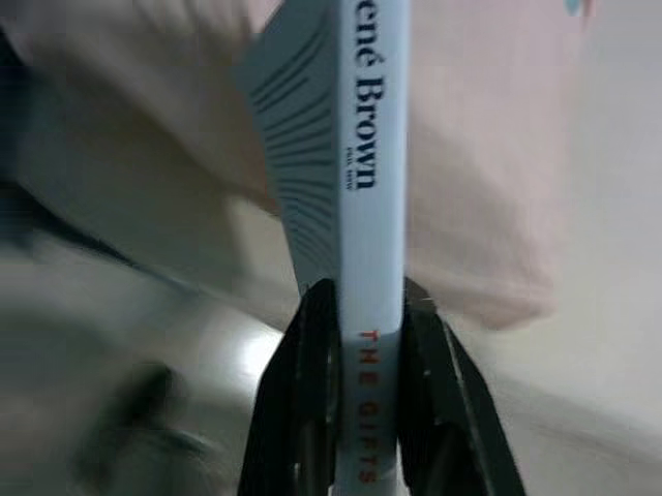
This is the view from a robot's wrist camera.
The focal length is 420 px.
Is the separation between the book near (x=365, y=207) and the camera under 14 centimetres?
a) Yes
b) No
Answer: a)
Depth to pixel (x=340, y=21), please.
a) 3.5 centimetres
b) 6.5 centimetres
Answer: b)
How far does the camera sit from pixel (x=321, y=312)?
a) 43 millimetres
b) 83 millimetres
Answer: b)
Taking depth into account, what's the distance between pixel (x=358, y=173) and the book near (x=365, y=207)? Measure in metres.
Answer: 0.006 metres
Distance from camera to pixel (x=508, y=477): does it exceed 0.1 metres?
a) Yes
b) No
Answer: b)
